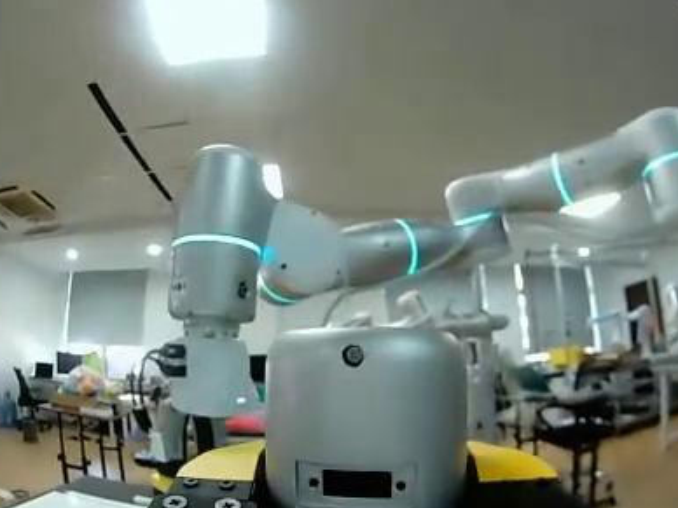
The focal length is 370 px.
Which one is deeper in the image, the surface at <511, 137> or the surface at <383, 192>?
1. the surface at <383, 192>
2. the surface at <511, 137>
1. the surface at <383, 192>
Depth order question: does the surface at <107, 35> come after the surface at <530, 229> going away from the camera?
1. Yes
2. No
2. No
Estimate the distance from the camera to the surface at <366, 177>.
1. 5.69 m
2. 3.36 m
2. 3.36 m
